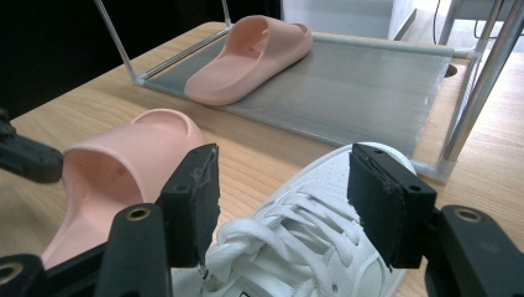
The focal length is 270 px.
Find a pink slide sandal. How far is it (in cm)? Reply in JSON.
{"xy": [268, 43], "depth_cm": 38.3}
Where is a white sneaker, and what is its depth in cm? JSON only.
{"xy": [297, 250], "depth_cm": 12.1}
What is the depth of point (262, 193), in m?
0.26
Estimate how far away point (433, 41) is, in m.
1.73
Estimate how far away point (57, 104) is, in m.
0.47
